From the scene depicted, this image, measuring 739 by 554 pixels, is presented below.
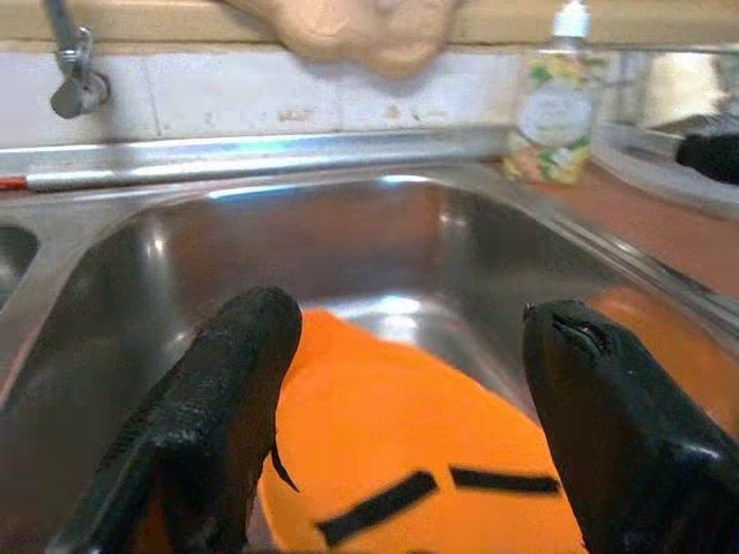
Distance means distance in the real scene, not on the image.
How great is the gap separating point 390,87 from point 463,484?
396mm

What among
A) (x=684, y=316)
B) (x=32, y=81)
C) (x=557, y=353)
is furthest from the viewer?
(x=32, y=81)

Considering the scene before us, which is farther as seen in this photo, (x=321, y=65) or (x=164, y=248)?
(x=321, y=65)

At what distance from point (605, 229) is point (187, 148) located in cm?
38.8

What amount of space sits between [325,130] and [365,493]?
0.367m

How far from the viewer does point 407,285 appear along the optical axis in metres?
0.478

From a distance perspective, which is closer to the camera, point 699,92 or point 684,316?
point 684,316

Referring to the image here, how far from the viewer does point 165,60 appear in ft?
1.430

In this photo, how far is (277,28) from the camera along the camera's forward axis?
0.441 metres

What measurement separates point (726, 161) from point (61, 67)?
1.797 ft

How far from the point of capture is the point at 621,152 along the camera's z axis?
1.542ft

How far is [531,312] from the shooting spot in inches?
3.82

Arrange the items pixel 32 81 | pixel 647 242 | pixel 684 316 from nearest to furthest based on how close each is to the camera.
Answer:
1. pixel 684 316
2. pixel 647 242
3. pixel 32 81

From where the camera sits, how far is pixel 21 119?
0.423 meters

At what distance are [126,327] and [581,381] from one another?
365 millimetres

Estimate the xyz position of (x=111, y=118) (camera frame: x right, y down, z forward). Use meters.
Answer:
(-0.247, -0.152, 0.444)

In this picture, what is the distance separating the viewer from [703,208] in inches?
15.46

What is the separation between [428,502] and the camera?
28.9cm

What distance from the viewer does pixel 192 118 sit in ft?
1.519

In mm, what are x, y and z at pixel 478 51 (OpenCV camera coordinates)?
(120, -249, 511)

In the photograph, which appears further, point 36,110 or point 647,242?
point 36,110

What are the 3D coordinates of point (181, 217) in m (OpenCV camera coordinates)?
(-0.162, -0.051, 0.401)

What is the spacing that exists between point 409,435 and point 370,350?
0.082 metres
